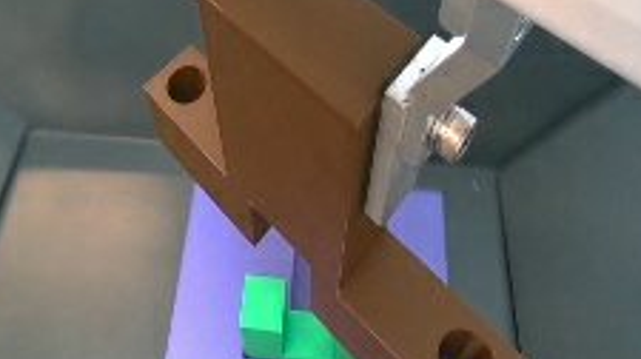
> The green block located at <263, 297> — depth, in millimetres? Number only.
318
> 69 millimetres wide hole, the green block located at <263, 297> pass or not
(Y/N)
Y
